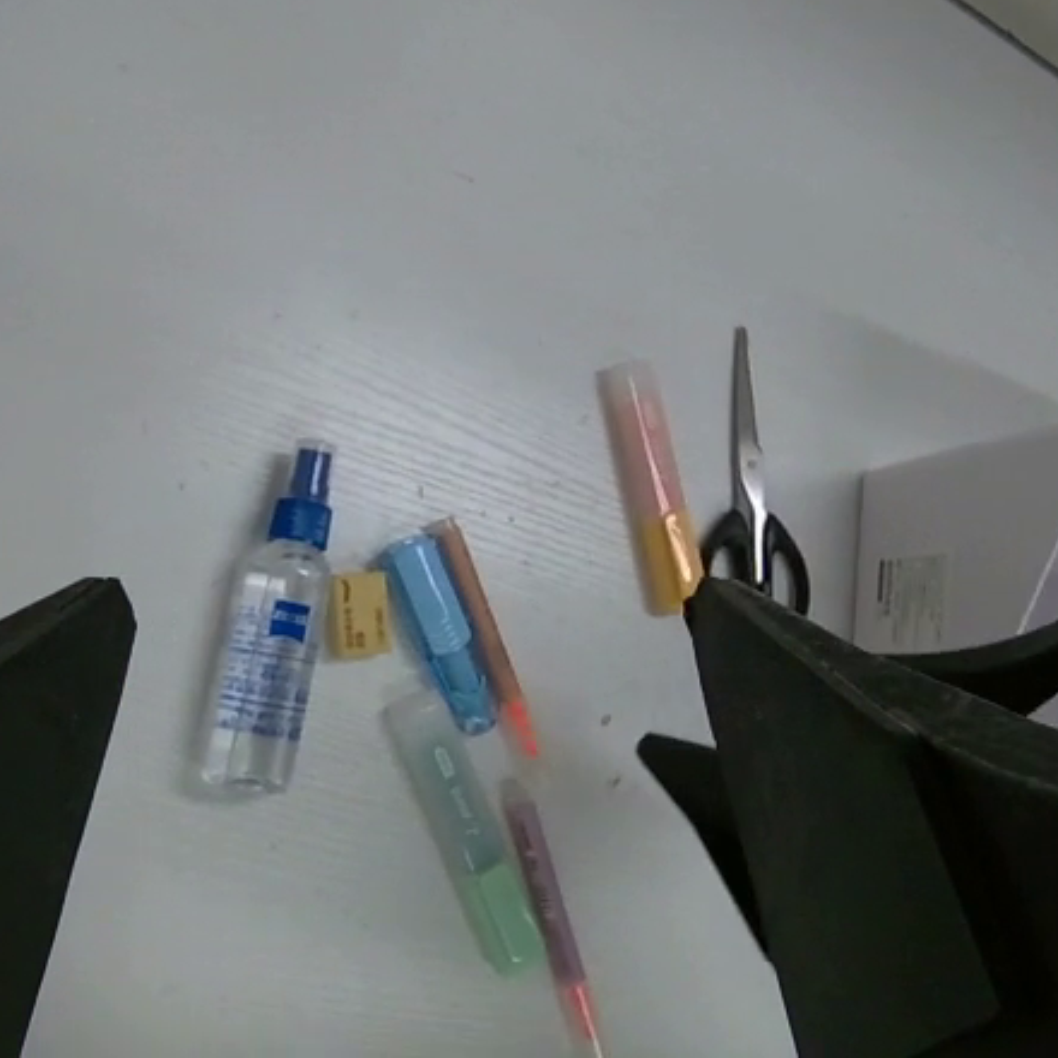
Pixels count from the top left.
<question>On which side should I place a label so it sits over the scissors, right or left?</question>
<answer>Right.</answer>
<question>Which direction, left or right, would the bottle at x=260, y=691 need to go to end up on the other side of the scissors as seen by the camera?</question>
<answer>Right.</answer>
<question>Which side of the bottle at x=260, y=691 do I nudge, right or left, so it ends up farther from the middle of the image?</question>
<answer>Right.</answer>
